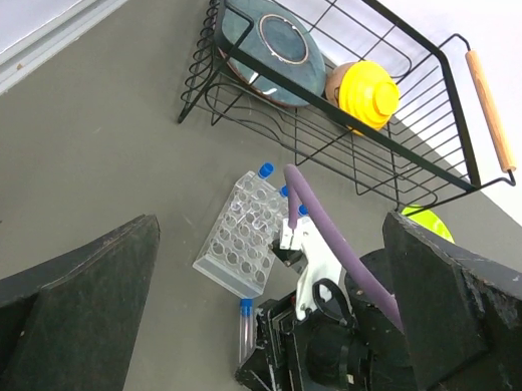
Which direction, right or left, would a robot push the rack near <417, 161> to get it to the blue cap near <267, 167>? Left.
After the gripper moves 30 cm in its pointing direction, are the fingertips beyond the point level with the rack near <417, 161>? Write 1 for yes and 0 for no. 1
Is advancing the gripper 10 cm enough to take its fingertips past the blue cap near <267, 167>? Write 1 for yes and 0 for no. 0
